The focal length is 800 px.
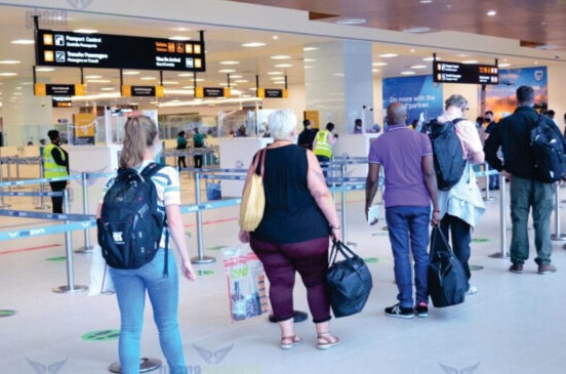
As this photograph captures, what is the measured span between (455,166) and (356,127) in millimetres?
12426

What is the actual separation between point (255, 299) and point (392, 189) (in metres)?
1.31

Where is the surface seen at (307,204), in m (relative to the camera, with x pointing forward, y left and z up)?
(5.03, -0.15, -0.11)

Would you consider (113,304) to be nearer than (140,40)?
Yes

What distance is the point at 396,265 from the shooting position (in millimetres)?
6009

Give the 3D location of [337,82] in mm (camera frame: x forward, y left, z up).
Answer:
(18727, -1285, 2448)

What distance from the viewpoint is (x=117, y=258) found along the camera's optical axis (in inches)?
160

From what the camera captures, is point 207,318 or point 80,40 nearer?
point 207,318

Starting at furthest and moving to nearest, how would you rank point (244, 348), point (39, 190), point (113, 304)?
point (39, 190)
point (113, 304)
point (244, 348)

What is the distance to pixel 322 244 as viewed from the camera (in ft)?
16.8

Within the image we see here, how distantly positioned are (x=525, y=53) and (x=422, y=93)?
856 cm

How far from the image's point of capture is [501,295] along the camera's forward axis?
660 centimetres

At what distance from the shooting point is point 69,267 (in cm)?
756

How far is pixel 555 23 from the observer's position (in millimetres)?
14112

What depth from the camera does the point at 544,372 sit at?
4.56 meters

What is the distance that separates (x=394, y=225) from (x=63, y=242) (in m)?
6.44

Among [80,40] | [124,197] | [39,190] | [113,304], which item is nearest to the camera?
[124,197]

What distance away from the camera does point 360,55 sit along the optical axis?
62.4 ft

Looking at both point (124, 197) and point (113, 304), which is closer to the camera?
point (124, 197)

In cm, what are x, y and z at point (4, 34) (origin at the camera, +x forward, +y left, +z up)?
(1660, 568, 312)

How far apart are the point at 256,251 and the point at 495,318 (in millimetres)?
1938

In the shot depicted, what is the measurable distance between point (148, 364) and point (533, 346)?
246 cm

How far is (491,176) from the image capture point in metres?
16.2
